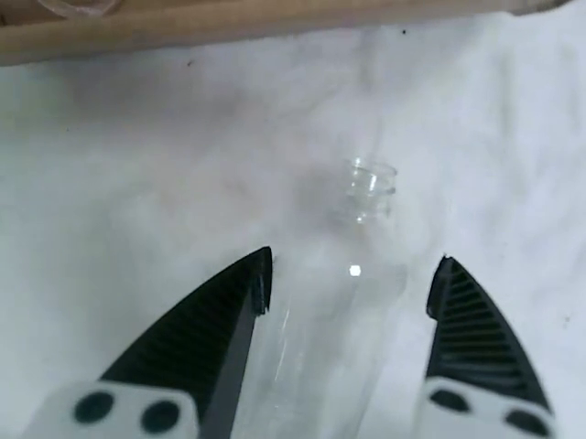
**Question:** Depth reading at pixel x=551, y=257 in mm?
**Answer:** 143 mm

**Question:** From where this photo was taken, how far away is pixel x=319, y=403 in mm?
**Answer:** 177 mm

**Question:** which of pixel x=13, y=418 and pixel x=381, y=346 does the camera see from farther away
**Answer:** Pixel x=13, y=418

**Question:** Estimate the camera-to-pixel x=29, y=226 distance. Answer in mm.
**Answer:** 168 mm

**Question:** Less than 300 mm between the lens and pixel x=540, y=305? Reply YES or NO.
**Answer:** YES

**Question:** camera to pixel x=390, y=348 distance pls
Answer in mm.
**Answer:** 164 mm

